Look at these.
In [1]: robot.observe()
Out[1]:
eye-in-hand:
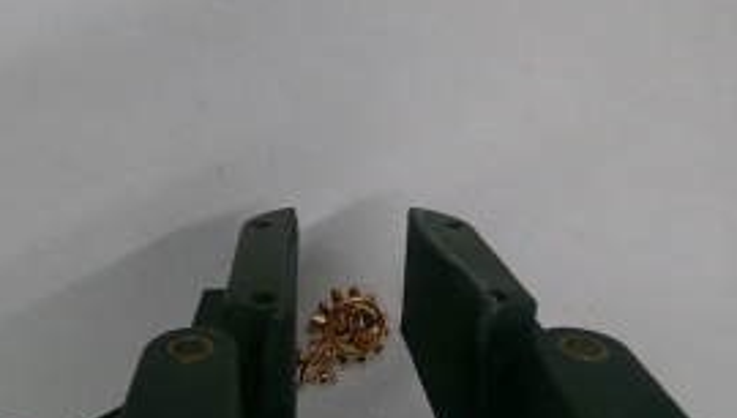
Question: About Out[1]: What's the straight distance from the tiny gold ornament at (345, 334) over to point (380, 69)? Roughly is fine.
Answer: About 6 centimeters

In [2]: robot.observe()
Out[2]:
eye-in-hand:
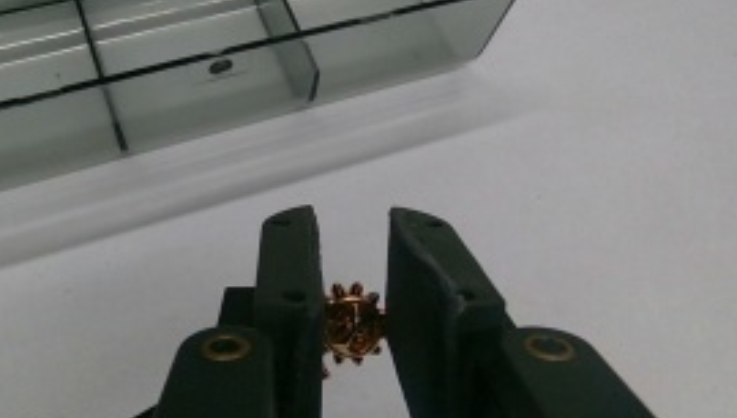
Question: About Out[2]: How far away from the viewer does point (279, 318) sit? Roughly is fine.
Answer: About 8 centimeters

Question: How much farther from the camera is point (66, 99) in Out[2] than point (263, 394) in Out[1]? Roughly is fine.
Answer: 6 centimeters

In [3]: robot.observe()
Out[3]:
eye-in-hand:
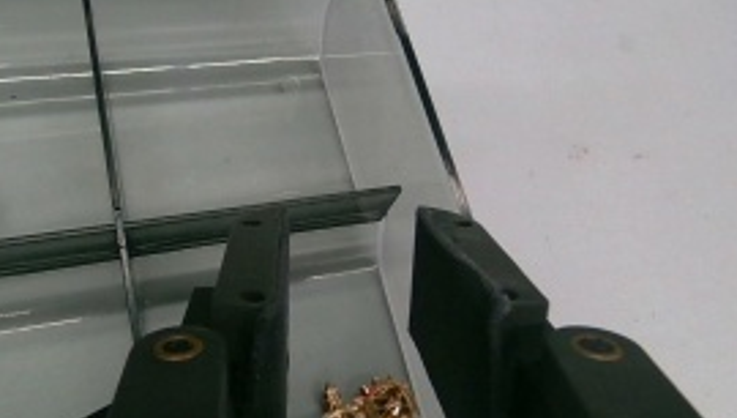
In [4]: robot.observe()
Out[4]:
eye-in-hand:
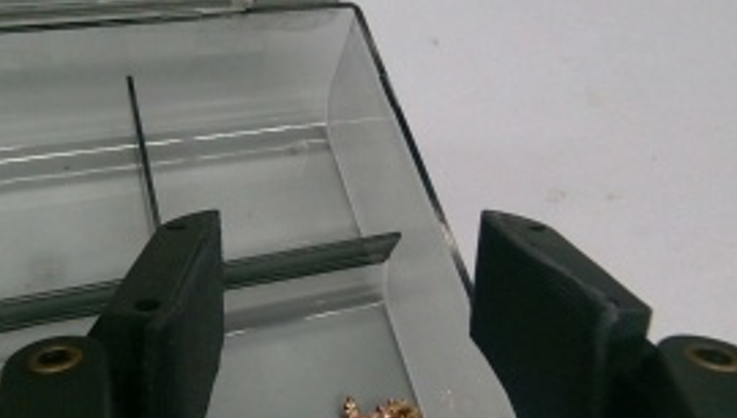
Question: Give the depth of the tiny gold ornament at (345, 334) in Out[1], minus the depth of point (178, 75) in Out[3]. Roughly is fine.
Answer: -4 centimeters

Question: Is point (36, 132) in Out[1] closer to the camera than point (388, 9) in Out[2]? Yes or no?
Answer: Yes

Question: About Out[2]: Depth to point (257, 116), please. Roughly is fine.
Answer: About 19 centimeters

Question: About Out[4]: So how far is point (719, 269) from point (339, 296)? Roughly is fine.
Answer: About 13 centimeters

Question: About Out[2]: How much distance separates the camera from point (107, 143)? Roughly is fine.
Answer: About 16 centimeters

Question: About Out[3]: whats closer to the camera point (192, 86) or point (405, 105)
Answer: Point (405, 105)

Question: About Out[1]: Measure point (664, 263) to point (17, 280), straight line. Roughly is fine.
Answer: About 14 centimeters

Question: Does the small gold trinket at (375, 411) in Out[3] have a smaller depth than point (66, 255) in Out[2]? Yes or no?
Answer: Yes

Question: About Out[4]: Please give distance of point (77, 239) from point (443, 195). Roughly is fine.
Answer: About 11 centimeters

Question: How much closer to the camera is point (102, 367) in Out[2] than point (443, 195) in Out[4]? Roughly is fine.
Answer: 4 centimeters

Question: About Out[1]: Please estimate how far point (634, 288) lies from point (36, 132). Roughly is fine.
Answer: About 13 centimeters

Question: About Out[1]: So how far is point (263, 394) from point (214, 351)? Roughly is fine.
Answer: About 1 centimeter

